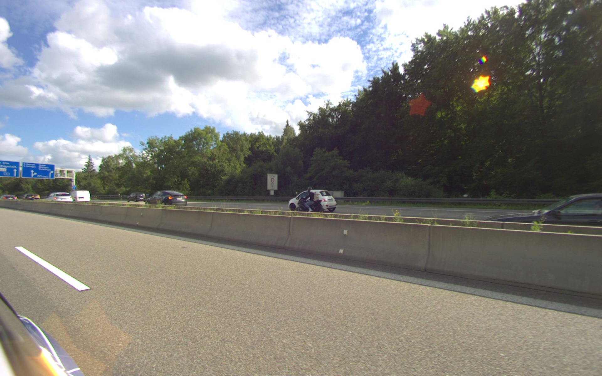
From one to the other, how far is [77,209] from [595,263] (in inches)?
938

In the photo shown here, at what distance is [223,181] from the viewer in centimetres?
5195

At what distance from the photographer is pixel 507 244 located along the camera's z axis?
4940 mm

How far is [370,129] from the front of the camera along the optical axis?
43.7 metres

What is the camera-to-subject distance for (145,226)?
13050mm

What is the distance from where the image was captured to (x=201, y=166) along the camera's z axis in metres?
59.6

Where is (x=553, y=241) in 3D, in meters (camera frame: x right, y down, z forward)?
(3.78, 0.78, 4.60)

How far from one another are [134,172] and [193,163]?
25.6 meters

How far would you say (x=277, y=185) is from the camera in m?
40.6

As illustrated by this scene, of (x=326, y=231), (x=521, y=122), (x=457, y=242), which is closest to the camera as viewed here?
(x=457, y=242)

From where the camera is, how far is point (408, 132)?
4013 cm

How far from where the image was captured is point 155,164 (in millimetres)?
72216

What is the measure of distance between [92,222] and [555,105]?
43.6 meters

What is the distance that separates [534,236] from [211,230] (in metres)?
8.37

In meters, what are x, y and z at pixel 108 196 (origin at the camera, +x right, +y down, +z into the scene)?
(-42.76, 2.14, 71.36)

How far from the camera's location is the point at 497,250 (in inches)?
197

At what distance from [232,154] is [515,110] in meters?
54.6

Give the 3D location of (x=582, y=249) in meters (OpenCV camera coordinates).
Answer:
(3.99, 0.85, 4.37)

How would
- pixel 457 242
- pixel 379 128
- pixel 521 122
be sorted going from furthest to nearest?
pixel 379 128 → pixel 521 122 → pixel 457 242

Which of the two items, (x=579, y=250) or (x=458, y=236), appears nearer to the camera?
(x=579, y=250)

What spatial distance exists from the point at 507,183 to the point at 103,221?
112 ft

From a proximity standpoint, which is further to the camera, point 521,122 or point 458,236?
point 521,122
